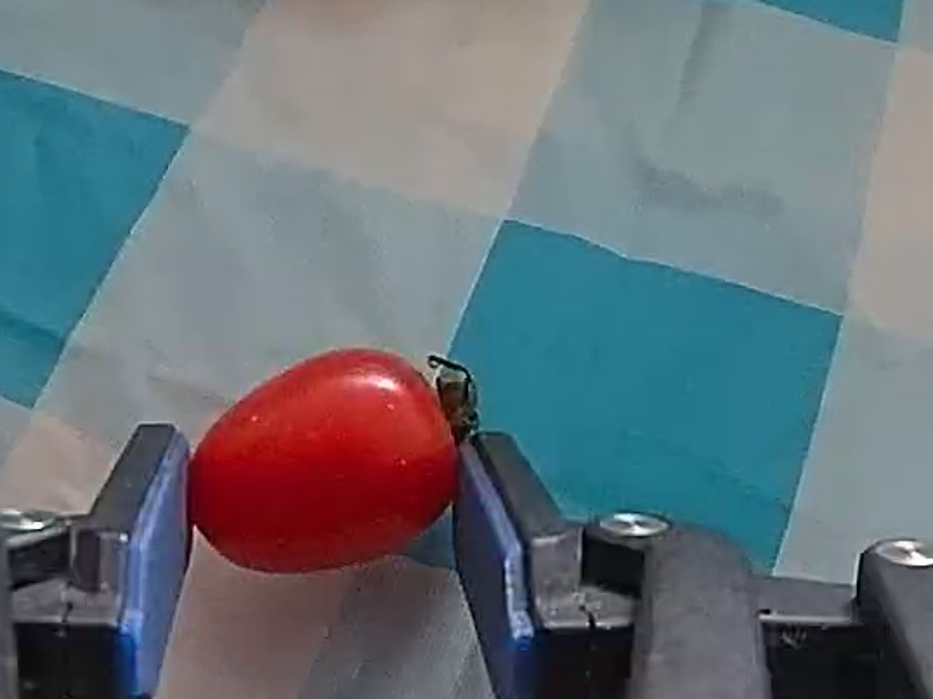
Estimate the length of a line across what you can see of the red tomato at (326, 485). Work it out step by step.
True size ≈ 2.4 cm
Endpoints: (286, 368), (355, 566)
Apparent size = √((355 − 286)² + (566 − 368)²) = 210 px
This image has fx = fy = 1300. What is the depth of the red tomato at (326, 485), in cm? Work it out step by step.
Depth = focal length × true size ÷ apparent size = 1300 × 2.4 ÷ 210 = 14.9 cm
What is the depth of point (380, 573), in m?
0.176
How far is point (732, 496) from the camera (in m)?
0.174
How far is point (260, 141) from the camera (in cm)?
22.1
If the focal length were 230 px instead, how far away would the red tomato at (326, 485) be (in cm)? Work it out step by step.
Depth = focal length × true size ÷ apparent size = 230 × 2.4 ÷ 210 = 2.6 cm
